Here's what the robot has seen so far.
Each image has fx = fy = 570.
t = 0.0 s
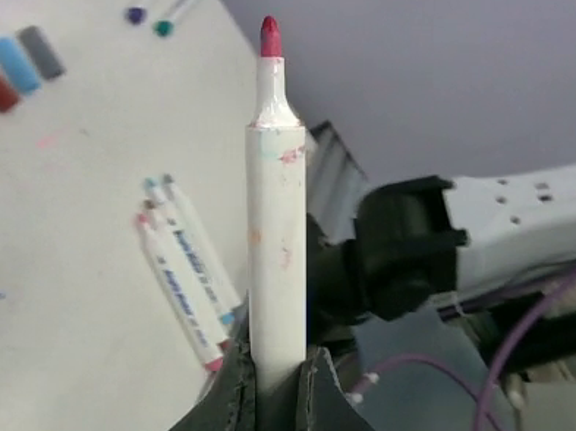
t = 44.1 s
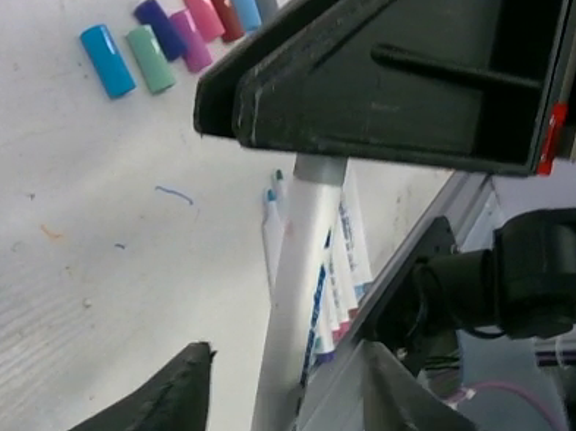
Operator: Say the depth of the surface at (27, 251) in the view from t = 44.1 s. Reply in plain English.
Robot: Estimated at 22.5 cm.
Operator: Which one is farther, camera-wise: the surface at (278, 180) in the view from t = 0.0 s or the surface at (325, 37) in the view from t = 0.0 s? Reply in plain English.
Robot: The surface at (325, 37) in the view from t = 0.0 s is further.
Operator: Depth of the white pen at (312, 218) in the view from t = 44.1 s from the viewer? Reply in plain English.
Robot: I'd say 13.9 cm.
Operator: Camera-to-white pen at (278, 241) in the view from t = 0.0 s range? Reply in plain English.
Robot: Close to 11.5 cm.
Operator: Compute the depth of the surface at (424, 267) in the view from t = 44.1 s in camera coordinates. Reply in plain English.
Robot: Around 45.9 cm.
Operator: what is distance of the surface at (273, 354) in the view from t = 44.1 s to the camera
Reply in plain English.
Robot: Roughly 13.9 cm.
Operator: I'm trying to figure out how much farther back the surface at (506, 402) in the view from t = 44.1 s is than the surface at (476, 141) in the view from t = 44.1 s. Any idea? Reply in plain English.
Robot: Around 45.6 cm deeper.
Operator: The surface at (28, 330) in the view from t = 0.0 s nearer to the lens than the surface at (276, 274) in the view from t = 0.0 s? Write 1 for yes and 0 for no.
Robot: 0
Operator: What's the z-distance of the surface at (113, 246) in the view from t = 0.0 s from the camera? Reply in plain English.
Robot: About 35.0 cm.
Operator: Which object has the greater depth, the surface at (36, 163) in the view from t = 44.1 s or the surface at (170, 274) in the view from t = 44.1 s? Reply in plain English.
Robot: The surface at (170, 274) in the view from t = 44.1 s is deeper.
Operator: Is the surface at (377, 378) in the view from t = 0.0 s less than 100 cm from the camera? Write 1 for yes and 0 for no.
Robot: 1
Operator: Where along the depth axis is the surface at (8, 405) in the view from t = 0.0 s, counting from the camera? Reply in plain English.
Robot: I'd estimate 25.8 cm.
